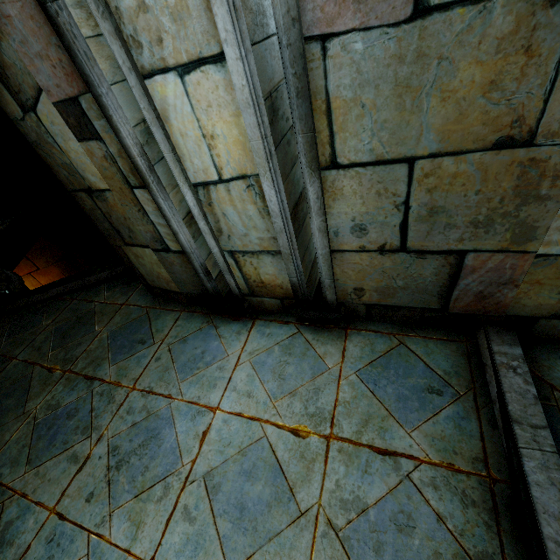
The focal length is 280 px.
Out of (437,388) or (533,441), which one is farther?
(437,388)

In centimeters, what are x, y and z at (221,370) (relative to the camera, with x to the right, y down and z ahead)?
(-53, 83, 257)

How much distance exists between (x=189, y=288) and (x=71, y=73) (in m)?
1.94

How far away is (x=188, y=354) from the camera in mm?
2789

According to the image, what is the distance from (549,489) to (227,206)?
2.51 metres

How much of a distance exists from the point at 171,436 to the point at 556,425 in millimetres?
2659

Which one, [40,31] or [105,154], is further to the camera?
[105,154]

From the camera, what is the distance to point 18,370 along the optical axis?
3.17 metres

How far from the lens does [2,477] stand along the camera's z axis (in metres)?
2.32

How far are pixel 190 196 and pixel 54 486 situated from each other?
8.10ft

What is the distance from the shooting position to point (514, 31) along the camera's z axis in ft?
3.58

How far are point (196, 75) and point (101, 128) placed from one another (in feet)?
2.87

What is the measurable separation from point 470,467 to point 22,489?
10.7ft

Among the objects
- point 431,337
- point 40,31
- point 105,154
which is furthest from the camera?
point 431,337

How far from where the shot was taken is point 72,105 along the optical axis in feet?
6.13

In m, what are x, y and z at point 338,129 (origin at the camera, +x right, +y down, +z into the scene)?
(0.32, -0.81, 1.52)

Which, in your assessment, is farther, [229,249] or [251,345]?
[251,345]

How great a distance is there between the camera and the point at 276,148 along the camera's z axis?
1.71 meters

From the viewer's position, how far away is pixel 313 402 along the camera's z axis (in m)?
2.18

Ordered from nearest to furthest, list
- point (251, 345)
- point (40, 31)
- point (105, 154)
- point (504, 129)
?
point (504, 129)
point (40, 31)
point (105, 154)
point (251, 345)

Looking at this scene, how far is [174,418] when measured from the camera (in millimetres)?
2344

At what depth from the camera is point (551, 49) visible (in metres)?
1.10

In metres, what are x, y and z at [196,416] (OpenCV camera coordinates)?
(-0.69, 1.13, 2.31)
